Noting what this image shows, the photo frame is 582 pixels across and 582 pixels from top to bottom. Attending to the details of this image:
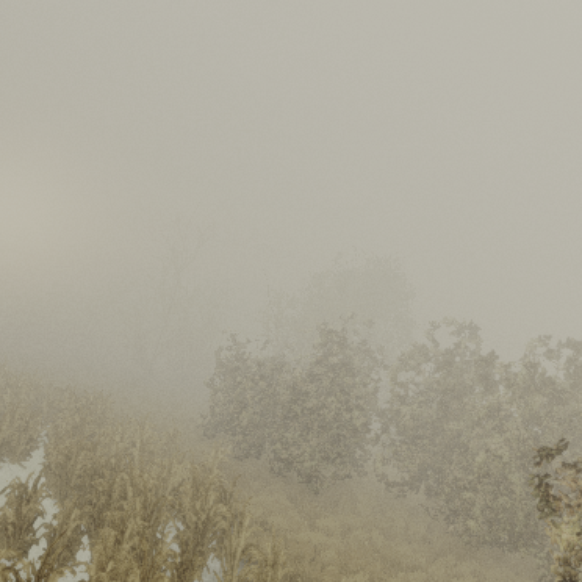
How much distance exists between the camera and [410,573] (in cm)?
1203

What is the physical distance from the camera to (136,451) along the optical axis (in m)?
14.8

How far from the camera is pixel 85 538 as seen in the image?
1162 centimetres

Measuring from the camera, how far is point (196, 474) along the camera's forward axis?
449 inches

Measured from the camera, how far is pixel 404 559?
12.3 metres

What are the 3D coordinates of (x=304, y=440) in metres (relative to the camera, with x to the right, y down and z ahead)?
(0.51, 5.37, 18.62)

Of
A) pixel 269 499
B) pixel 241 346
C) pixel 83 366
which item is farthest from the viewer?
pixel 83 366

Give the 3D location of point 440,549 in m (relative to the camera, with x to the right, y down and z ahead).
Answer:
(4.06, 6.96, 14.09)

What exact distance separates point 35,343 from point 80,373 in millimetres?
29398

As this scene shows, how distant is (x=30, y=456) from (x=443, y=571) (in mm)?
12139

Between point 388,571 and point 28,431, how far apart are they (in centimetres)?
1117

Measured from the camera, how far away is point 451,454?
16.8 metres

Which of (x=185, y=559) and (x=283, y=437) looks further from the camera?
(x=283, y=437)

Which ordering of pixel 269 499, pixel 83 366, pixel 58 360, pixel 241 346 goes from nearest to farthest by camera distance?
1. pixel 269 499
2. pixel 241 346
3. pixel 83 366
4. pixel 58 360

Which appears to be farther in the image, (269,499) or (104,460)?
(269,499)

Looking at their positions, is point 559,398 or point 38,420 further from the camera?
point 38,420

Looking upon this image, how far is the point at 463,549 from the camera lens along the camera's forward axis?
14624 millimetres

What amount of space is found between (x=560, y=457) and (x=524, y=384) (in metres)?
2.11

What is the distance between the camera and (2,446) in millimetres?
14813

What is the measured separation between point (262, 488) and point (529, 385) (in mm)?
8939
